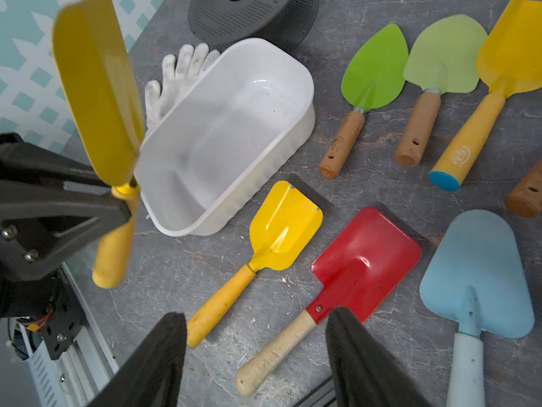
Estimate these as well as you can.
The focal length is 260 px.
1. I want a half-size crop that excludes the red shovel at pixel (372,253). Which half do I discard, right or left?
Right.
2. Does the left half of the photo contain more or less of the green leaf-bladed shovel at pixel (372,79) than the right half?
Less.
